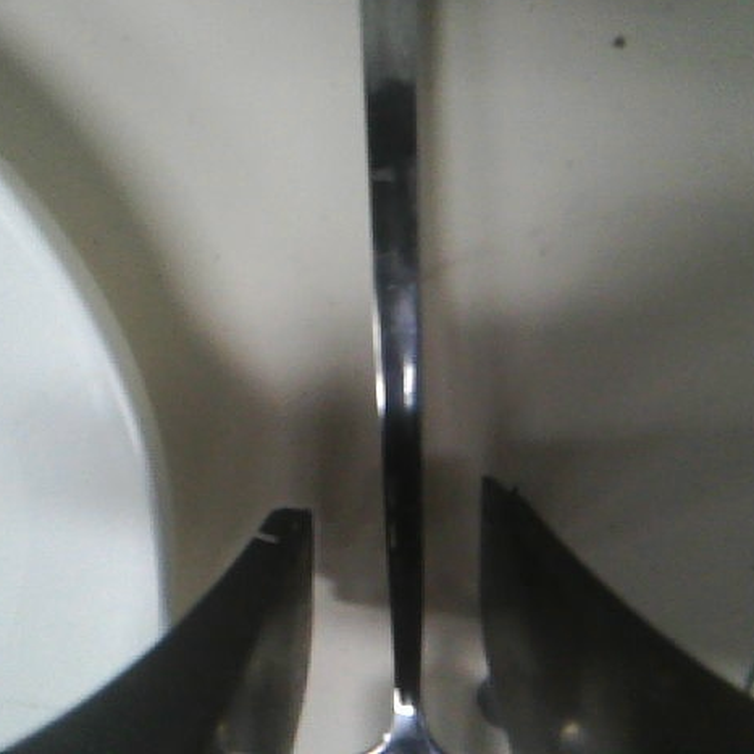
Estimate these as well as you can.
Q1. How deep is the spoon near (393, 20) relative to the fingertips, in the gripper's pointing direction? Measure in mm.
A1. 20 mm

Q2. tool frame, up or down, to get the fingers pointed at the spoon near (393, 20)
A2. up

